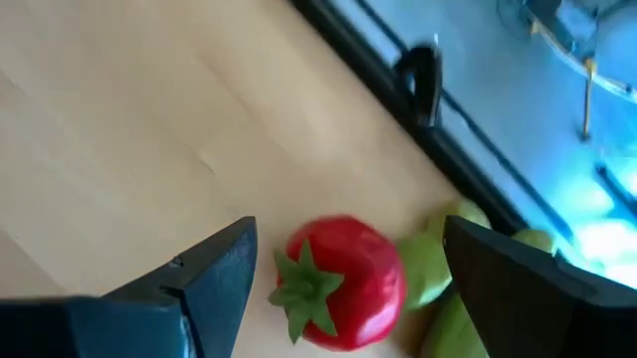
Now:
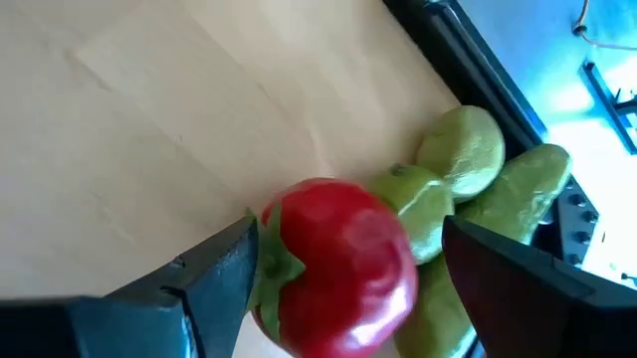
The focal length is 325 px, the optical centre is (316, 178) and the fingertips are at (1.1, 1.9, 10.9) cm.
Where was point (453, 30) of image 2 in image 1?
[451, 145]
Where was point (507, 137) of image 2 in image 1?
[494, 223]
